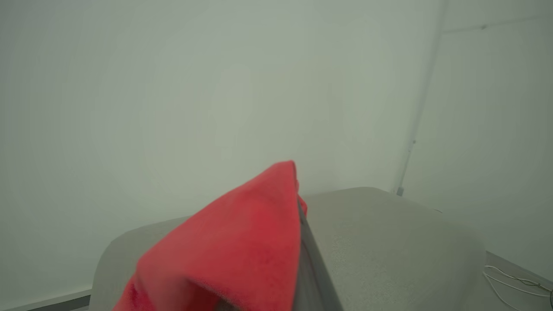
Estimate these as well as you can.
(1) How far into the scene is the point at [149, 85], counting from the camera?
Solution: 23.1 in.
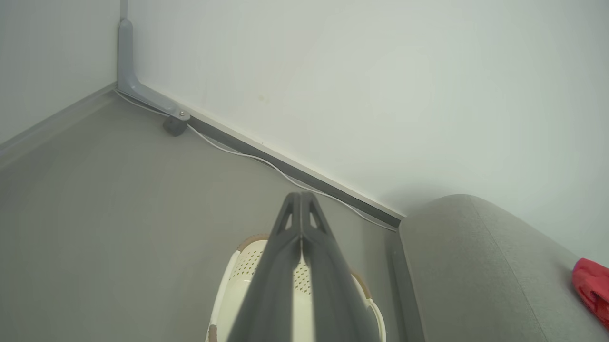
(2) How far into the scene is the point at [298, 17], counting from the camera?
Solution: 20.7 in.
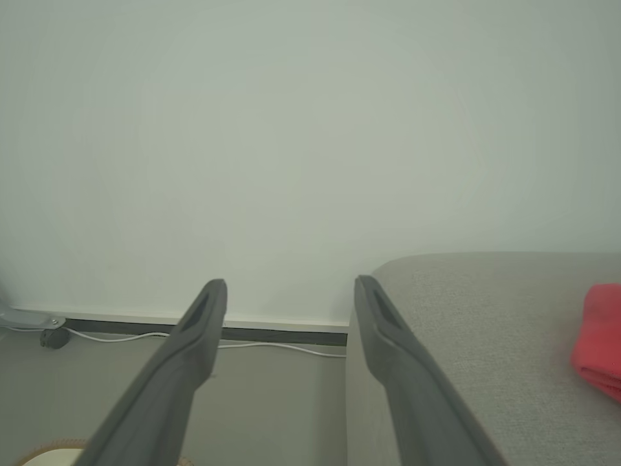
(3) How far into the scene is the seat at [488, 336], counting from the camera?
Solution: 12.3 in.
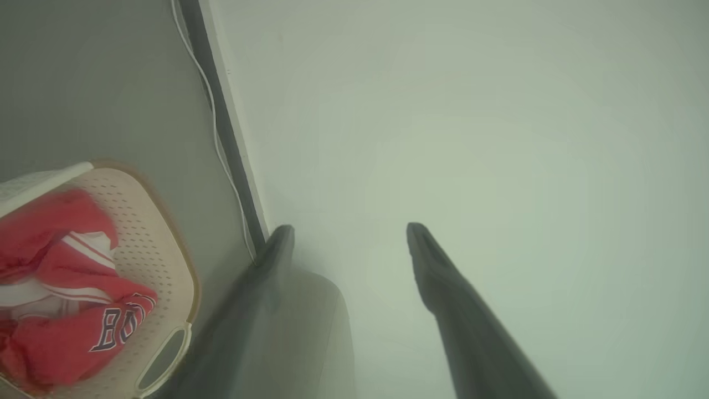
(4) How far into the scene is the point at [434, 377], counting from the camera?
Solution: 45.7 in.
